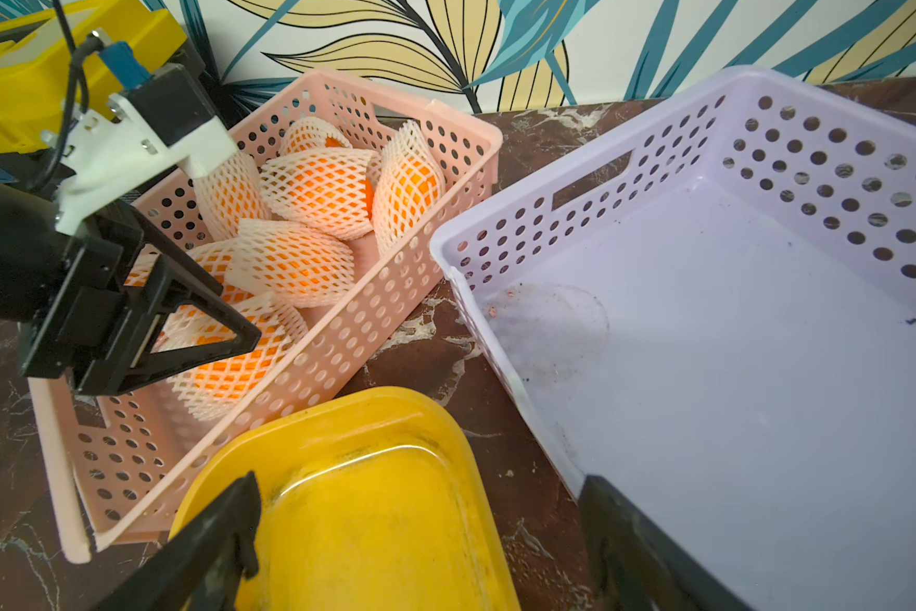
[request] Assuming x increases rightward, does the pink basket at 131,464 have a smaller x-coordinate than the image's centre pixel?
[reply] yes
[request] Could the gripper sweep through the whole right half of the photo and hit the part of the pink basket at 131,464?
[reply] no
